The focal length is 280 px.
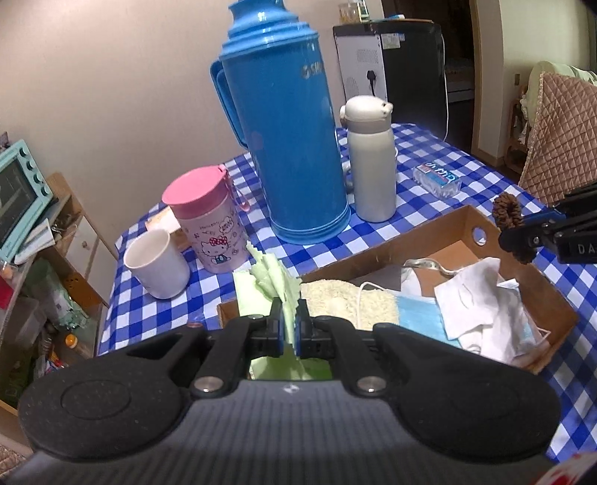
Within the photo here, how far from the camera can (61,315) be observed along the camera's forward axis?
71.9cm

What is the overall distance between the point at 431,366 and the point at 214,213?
12.89 inches

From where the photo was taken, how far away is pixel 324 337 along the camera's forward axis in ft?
0.31

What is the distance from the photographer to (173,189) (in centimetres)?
35.8

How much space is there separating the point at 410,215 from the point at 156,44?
37.75 inches

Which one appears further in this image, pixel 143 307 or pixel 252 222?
pixel 252 222

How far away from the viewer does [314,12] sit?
2.613 ft

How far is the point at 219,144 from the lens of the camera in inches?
40.43

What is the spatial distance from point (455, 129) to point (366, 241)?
2587mm

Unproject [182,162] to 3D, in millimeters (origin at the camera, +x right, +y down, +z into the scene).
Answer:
(-428, -291, 1014)

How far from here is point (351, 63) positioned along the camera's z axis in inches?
34.51

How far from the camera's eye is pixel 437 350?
2.83 inches

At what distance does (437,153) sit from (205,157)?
844mm

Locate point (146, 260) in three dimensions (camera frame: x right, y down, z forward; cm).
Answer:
(-21.6, 3.7, 37.8)

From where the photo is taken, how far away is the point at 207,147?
3.332 feet

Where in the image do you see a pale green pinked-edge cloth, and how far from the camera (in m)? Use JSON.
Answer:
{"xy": [274, 278], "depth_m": 0.158}

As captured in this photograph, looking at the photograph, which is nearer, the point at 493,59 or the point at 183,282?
the point at 183,282
